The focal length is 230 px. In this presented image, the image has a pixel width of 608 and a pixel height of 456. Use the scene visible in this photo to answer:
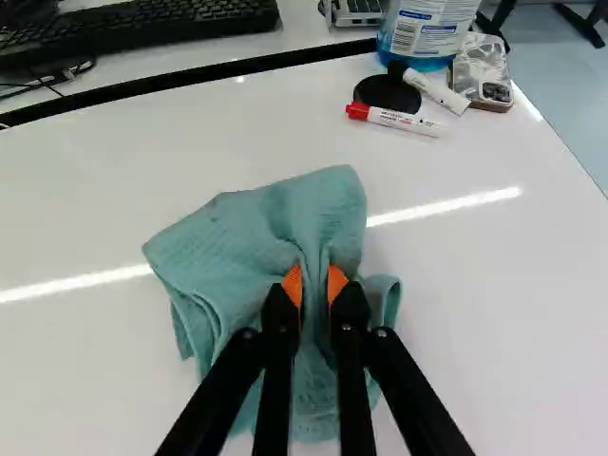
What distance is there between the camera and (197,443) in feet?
0.259

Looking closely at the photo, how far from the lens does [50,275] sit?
0.714 ft

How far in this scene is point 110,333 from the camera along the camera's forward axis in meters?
0.198

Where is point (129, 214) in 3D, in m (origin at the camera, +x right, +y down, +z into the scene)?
(-0.196, -0.024, 0.242)

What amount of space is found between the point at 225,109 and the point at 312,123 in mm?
116

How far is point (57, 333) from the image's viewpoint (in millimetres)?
198

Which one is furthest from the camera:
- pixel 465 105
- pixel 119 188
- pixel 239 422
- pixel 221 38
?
pixel 221 38

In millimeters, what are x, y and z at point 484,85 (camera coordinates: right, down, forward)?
(228, -201, 294)

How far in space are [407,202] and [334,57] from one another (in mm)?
261

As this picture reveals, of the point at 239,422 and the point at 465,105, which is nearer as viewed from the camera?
the point at 239,422

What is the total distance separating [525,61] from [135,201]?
7.860ft

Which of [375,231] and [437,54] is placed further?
[437,54]

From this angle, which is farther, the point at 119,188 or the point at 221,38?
the point at 221,38

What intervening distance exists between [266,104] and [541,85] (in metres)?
2.086

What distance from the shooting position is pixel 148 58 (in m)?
0.335

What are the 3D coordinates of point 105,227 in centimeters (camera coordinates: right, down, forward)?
(-21.7, -0.9, 23.7)

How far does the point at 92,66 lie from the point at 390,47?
43.8 centimetres

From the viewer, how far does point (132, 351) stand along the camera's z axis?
19.3 centimetres

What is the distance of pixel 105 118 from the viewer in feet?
0.967

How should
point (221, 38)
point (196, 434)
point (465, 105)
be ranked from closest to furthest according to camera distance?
point (196, 434)
point (465, 105)
point (221, 38)

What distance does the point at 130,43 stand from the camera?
1.082 ft

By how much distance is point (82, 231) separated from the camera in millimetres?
235

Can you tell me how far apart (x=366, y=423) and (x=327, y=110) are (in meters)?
0.316
